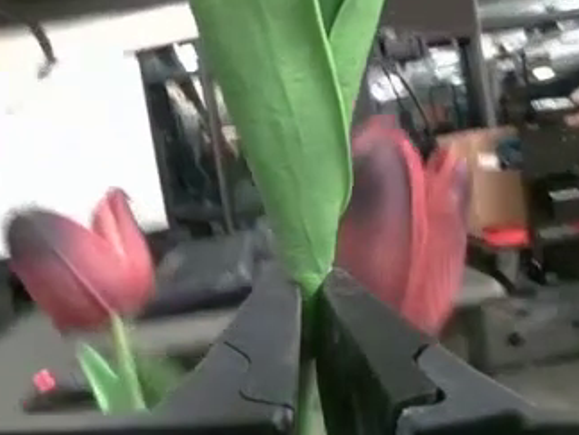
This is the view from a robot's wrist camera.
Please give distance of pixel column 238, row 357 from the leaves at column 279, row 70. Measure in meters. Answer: 0.050 meters
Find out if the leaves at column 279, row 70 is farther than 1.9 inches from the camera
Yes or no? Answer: yes
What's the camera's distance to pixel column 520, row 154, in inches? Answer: 78.2 inches
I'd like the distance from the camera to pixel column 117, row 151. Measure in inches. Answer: 117.7 inches
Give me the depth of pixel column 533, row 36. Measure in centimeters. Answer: 352.0 centimeters
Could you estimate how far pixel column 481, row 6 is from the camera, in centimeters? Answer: 348.5 centimeters
